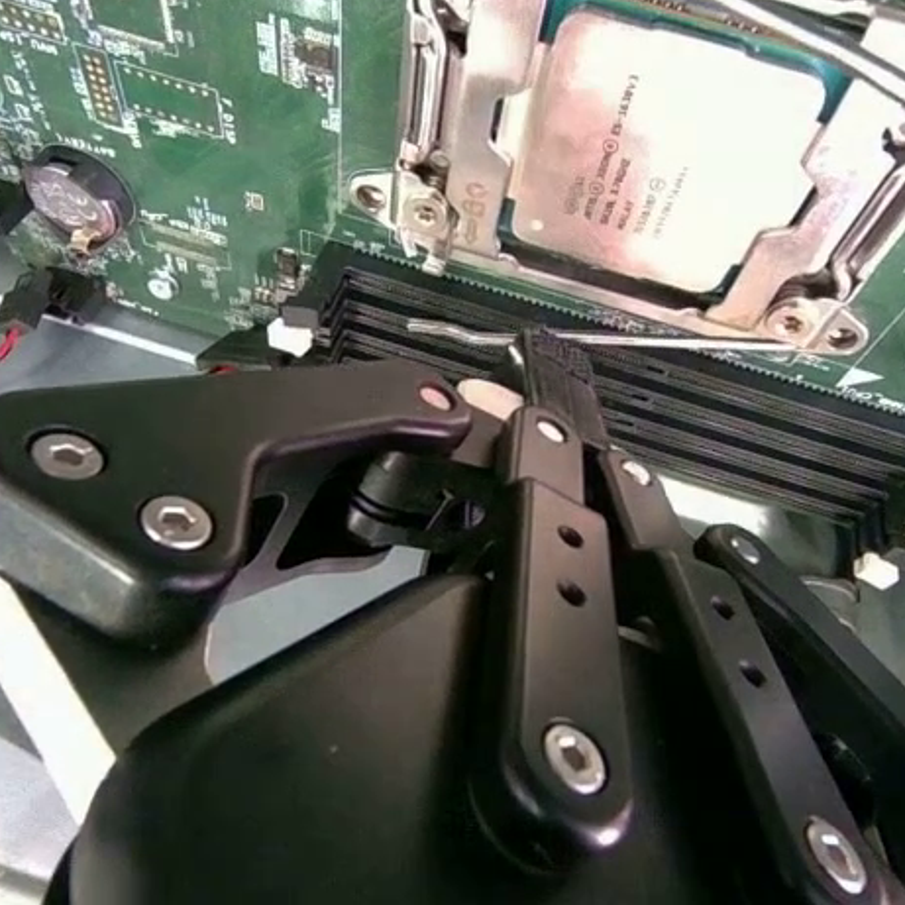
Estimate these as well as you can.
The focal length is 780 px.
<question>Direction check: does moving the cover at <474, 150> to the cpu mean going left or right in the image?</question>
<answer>right</answer>
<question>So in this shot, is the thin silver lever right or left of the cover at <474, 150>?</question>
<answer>right</answer>
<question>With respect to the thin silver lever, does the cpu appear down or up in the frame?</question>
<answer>up</answer>
